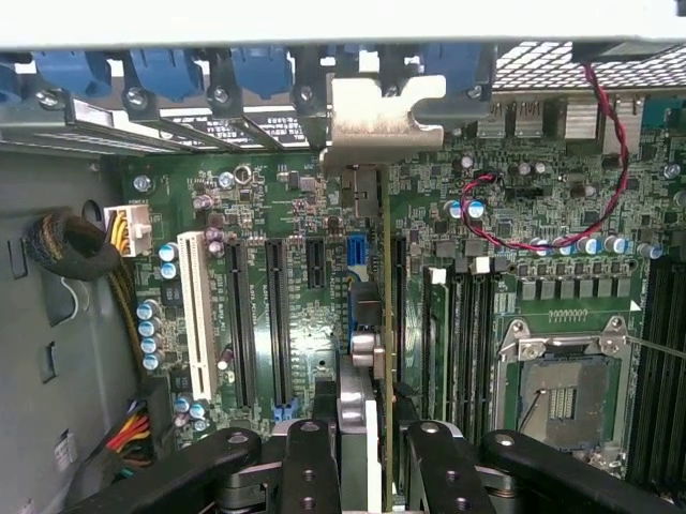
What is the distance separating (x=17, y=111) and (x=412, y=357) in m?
0.194

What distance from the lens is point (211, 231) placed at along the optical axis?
0.203 m

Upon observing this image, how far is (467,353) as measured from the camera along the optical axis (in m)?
0.229

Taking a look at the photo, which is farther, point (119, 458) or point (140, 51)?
point (119, 458)

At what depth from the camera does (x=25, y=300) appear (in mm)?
152

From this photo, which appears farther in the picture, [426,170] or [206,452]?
[426,170]

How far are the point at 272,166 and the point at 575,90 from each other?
0.454ft

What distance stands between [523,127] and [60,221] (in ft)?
0.655

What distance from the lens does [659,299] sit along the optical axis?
22.6cm

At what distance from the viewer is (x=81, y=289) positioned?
17.4 centimetres

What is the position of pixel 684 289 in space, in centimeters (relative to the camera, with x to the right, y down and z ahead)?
(18.4, 1.5, 22.4)

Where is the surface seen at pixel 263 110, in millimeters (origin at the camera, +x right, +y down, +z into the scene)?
(-20, -38, 105)

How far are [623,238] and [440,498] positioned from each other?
206 mm

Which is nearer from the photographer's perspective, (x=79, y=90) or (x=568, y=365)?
(x=79, y=90)

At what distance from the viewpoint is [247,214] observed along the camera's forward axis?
0.700 ft

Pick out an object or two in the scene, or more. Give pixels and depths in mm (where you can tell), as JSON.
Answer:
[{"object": "empty processor socket", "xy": [561, 392], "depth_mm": 236}, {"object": "gpu", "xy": [366, 320]}, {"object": "motherboard", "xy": [279, 215], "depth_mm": 214}, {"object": "blue slot latches", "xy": [161, 70], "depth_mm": 87}, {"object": "red-and-black twisted cable", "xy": [580, 236]}]

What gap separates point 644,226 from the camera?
223 mm

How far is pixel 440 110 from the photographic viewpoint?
102 mm
